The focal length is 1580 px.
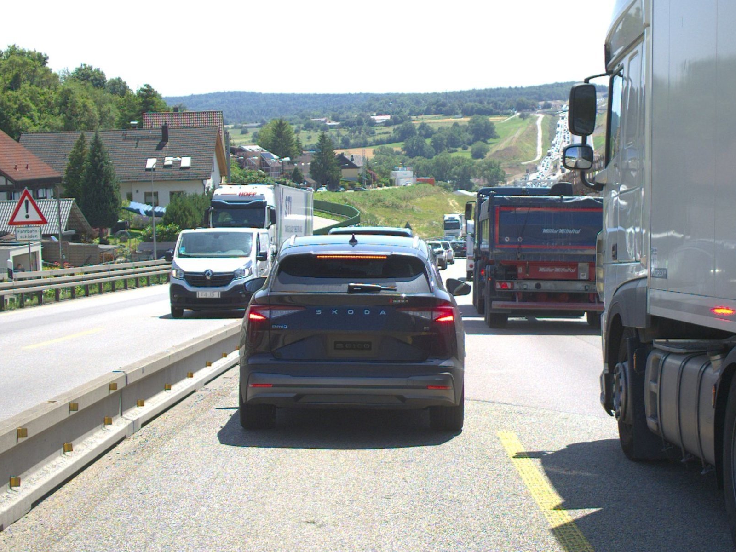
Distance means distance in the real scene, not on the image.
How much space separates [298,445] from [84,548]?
412 cm

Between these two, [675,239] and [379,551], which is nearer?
[379,551]

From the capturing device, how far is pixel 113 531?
8398mm

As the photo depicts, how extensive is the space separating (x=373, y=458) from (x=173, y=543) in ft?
11.3

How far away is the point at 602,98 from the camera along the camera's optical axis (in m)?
11.8

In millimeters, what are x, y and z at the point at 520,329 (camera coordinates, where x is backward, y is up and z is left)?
(-29046, -973, -2807)

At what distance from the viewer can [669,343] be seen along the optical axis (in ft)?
33.9

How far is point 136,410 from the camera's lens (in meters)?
12.6

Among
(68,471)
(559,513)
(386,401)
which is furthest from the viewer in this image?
(386,401)

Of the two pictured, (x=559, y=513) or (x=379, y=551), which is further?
(x=559, y=513)

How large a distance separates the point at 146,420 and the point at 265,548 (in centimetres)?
501

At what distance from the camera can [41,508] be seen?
29.1 feet

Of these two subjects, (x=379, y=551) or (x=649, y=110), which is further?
(x=649, y=110)

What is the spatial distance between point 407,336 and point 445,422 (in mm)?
973

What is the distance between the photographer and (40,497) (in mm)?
8911

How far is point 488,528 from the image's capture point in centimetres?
855

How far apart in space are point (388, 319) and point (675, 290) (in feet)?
10.2

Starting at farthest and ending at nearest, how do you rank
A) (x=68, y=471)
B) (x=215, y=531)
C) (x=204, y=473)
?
(x=204, y=473) → (x=68, y=471) → (x=215, y=531)

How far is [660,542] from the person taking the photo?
8214 millimetres

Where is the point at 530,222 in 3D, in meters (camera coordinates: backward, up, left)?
(-27.95, 0.95, -2.88)

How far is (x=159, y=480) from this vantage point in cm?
1024

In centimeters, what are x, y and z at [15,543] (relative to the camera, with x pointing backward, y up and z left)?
(-811, -137, 181)

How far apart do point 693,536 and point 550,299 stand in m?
21.2
